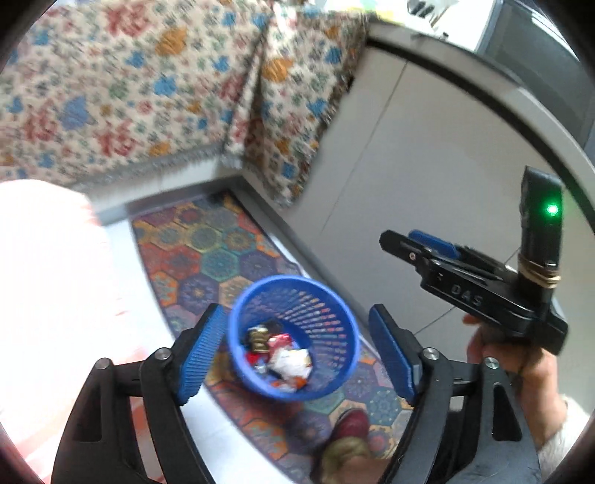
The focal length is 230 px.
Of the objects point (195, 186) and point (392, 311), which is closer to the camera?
point (392, 311)

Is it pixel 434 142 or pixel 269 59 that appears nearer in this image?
pixel 434 142

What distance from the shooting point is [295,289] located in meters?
0.49

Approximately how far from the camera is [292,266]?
82.2cm

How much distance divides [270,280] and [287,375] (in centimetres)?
25.1

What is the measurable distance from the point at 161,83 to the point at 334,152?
0.52 metres

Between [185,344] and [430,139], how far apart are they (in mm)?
504

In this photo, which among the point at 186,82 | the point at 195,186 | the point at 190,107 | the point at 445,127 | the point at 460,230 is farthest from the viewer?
the point at 195,186

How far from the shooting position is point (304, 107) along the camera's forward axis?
0.52 m

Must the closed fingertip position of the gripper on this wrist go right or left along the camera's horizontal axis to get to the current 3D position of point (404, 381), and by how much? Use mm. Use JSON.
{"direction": "right", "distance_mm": 39}

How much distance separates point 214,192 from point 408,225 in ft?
2.61

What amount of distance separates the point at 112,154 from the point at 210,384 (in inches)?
27.15

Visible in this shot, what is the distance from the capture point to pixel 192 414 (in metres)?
0.41

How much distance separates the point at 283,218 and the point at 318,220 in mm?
165

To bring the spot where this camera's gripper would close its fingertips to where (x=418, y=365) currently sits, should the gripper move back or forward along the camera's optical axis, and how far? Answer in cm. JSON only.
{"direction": "back", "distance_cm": 6.5}

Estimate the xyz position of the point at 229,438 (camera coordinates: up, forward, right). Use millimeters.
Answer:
(-470, 397, -162)

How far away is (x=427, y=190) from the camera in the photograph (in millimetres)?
419

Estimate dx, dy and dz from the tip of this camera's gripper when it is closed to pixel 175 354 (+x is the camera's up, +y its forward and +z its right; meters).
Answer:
(-0.006, -0.060, -0.045)

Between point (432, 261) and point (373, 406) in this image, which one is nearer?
point (432, 261)

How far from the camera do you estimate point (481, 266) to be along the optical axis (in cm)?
16.4

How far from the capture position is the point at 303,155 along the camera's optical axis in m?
0.60

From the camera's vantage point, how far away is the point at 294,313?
56.0cm

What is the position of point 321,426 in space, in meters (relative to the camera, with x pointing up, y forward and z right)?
(-0.485, 0.476, 0.069)

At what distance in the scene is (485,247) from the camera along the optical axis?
35.1 cm

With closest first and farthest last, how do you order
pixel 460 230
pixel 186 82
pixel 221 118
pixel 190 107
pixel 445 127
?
pixel 445 127 → pixel 460 230 → pixel 186 82 → pixel 190 107 → pixel 221 118

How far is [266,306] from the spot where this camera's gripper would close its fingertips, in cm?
42.1

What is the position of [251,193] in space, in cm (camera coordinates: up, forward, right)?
(22.1, 94.2, -18.6)
